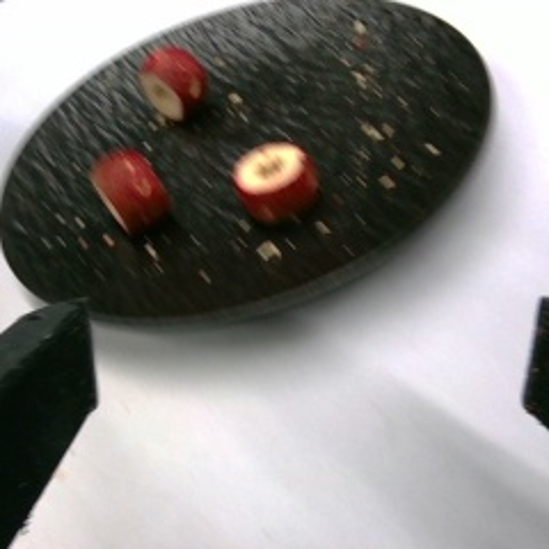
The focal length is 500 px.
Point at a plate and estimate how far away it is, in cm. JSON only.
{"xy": [351, 78], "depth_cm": 22.3}
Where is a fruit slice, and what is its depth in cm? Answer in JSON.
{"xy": [277, 177], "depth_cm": 16.9}
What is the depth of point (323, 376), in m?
0.15
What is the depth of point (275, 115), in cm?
22.6
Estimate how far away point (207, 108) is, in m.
0.24
